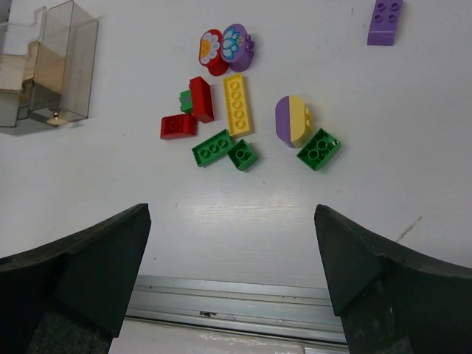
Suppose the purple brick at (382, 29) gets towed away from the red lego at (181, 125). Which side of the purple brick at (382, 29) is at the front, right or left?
Right.
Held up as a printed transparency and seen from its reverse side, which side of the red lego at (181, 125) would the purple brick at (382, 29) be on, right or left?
Left.
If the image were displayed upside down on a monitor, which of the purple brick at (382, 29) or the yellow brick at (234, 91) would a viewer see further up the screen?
The yellow brick.
